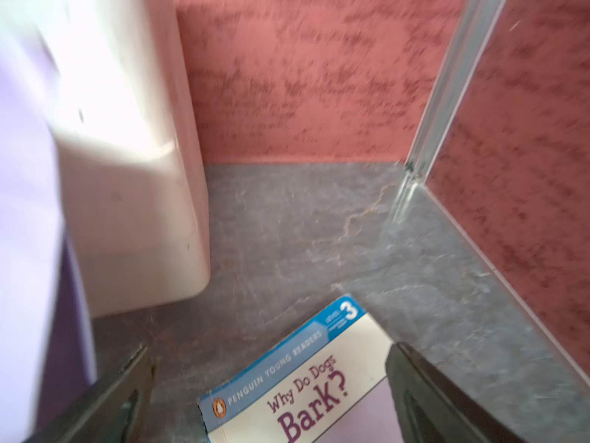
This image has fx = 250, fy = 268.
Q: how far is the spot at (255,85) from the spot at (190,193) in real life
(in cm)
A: 27.5 centimetres.
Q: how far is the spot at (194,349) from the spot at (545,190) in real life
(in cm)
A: 40.9 centimetres.
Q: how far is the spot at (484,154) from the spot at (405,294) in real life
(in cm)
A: 25.1 centimetres.
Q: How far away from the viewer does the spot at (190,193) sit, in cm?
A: 19.7 centimetres.
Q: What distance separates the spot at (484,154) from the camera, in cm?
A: 39.0 centimetres.
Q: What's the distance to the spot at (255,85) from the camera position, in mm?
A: 398 millimetres.
